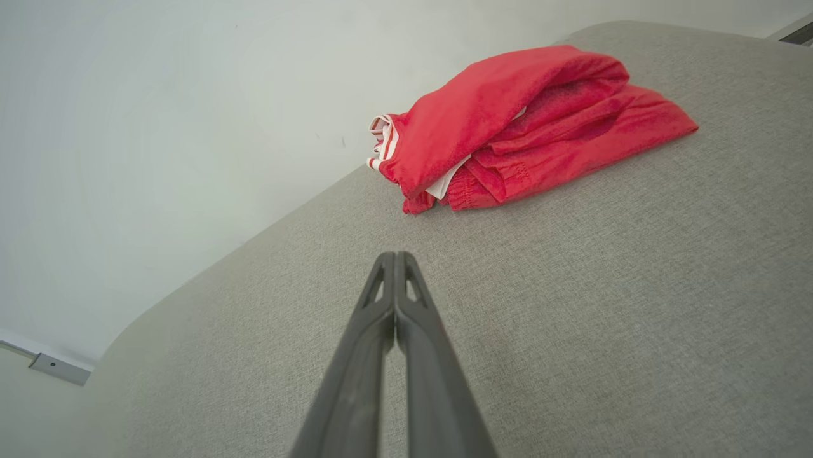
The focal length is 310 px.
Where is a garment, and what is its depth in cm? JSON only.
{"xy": [521, 127], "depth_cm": 23.7}
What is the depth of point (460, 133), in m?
0.23
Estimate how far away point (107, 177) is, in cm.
57.0
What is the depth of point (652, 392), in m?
0.14
